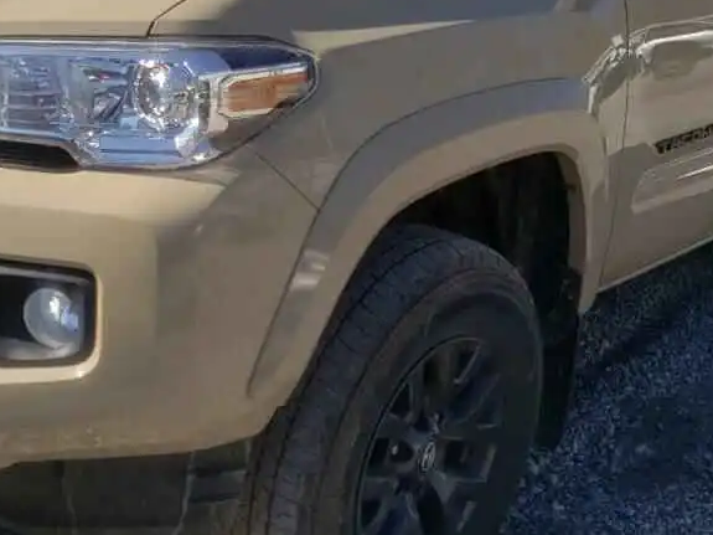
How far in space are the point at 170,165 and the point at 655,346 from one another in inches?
114

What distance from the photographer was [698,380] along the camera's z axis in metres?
4.41

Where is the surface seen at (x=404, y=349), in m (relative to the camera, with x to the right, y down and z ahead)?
(0.09, 0.15, 2.52)

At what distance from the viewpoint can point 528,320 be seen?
9.53 feet

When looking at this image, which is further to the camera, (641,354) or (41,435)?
(641,354)

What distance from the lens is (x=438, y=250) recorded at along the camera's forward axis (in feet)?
8.59

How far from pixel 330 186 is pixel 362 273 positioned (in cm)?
29

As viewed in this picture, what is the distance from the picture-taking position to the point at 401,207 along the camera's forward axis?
2420mm

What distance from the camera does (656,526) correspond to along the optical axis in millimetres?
3456

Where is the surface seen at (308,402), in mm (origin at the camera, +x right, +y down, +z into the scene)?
(-86, 238, 2402)

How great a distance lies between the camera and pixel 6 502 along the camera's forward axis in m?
2.36

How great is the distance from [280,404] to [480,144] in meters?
0.66

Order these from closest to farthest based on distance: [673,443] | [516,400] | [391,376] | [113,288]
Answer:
[113,288]
[391,376]
[516,400]
[673,443]

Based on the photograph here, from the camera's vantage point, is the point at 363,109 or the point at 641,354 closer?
the point at 363,109

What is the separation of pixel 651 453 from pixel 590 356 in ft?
2.19

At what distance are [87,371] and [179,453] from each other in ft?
0.83

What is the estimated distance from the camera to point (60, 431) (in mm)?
2141

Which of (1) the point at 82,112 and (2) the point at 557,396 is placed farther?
(2) the point at 557,396

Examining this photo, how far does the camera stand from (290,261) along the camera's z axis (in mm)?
2201

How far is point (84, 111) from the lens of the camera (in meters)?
2.11

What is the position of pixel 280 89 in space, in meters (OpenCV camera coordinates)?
(-0.12, -0.29, 2.19)

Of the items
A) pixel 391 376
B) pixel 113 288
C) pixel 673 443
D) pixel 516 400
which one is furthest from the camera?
pixel 673 443

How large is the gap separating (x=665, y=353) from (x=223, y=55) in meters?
2.85
